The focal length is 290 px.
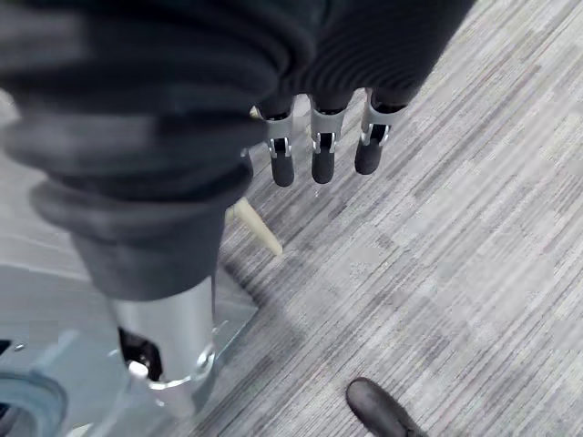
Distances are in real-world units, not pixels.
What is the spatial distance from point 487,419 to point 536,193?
0.44 meters

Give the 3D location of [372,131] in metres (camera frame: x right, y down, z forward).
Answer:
(0.047, -0.050, 0.144)

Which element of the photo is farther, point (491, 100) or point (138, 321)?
point (491, 100)

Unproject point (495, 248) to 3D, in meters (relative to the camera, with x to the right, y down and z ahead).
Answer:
(0.426, 0.033, 0.566)

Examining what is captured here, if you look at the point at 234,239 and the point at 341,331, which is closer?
the point at 341,331

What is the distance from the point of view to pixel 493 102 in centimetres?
67.3

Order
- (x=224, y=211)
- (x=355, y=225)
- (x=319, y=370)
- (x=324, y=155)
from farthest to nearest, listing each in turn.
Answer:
(x=355, y=225) > (x=319, y=370) > (x=324, y=155) > (x=224, y=211)

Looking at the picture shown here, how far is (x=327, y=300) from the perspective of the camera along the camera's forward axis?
0.60 m

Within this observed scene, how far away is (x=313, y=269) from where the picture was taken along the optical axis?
0.63 m

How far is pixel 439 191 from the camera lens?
0.63 meters

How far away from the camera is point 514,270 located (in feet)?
1.80

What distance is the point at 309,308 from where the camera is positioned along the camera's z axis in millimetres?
602

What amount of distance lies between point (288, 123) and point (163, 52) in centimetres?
11.5

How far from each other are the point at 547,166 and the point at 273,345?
68.1 centimetres

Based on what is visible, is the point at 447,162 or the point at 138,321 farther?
the point at 447,162

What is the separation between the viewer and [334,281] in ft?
2.00

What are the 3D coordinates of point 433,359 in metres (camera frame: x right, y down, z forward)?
(0.284, 0.232, 0.527)

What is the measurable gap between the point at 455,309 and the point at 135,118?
0.64m

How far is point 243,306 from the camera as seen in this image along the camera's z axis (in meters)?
0.52

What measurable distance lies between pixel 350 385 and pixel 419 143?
1.810 ft

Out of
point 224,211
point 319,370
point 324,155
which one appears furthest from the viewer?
point 319,370

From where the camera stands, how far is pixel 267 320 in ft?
2.01

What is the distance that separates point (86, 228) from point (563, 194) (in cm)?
80.5
